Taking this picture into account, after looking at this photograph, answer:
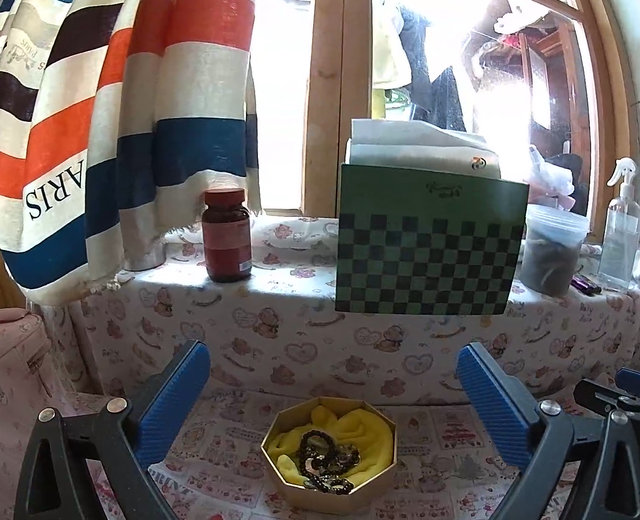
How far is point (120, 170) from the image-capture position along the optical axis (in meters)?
0.213

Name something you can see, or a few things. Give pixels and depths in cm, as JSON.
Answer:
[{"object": "octagonal box", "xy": [330, 453], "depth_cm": 23.8}, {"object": "red-brown bottle", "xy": [226, 236], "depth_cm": 31.1}, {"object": "green checkered box", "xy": [429, 254], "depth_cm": 24.4}]

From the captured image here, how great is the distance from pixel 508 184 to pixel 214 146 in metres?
0.281

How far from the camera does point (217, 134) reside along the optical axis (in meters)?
0.261

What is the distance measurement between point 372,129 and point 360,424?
0.964 feet

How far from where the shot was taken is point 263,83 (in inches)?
15.94

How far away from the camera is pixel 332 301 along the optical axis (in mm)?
296

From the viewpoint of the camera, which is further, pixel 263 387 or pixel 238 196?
pixel 263 387

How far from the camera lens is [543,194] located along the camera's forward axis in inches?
16.51

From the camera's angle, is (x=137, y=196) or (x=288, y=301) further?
(x=288, y=301)

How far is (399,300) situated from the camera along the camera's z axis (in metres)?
0.262

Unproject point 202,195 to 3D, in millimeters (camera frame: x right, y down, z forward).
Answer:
(-130, -71, 301)

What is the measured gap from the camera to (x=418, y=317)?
0.288 meters

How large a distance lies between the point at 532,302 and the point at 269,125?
446 millimetres

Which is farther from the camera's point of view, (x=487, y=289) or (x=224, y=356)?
(x=224, y=356)

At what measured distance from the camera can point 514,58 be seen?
751 mm

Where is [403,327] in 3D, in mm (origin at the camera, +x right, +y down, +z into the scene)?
(87, 71, 295)

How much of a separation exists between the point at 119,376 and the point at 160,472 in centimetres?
22.5
